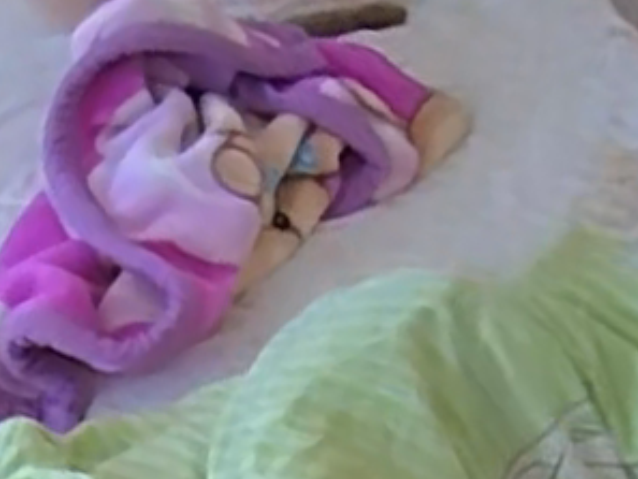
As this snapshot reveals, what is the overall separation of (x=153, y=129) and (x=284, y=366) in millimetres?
602

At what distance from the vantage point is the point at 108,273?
1.436 metres

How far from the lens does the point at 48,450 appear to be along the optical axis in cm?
116.2

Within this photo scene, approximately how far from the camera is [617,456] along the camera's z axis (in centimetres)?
100.0

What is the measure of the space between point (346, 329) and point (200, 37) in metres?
0.688

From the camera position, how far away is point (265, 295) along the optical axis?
4.909ft

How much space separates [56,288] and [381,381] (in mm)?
469

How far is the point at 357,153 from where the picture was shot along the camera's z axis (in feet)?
5.274

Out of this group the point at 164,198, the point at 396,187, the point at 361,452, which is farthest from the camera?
the point at 396,187

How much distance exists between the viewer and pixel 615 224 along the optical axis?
156.8 centimetres

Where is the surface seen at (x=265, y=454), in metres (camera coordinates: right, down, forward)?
(-0.034, 0.137, 0.939)

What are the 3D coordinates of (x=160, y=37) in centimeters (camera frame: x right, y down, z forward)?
(-17.1, -21.8, 157.3)

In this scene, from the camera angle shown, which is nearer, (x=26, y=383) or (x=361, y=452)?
(x=361, y=452)

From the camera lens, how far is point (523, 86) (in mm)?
1808

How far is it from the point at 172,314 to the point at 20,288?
0.153 meters

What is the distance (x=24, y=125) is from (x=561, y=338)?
948 millimetres

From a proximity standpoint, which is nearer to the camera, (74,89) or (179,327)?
(179,327)

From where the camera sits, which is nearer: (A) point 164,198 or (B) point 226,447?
(B) point 226,447

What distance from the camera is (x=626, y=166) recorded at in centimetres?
166.6

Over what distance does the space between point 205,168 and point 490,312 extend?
560 millimetres

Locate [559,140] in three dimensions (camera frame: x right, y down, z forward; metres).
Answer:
(0.273, -0.113, 1.711)

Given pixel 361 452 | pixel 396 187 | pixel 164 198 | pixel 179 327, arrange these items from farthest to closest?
pixel 396 187 → pixel 164 198 → pixel 179 327 → pixel 361 452

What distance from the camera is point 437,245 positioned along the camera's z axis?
5.074 feet
